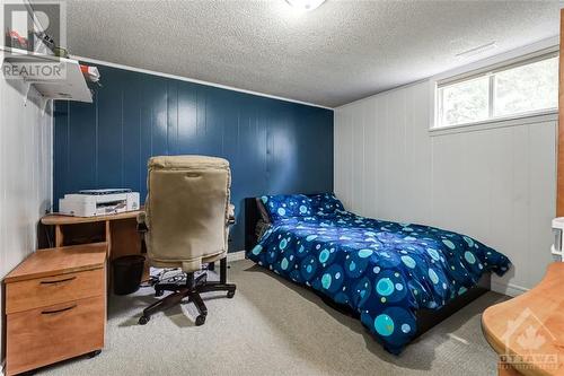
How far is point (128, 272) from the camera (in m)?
2.248
